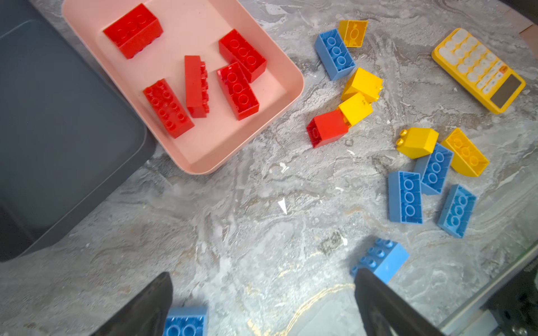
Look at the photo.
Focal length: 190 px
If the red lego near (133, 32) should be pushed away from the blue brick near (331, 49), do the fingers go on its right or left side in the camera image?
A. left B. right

B. right

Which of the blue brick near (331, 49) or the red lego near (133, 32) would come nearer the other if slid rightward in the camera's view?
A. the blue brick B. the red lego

B. the red lego

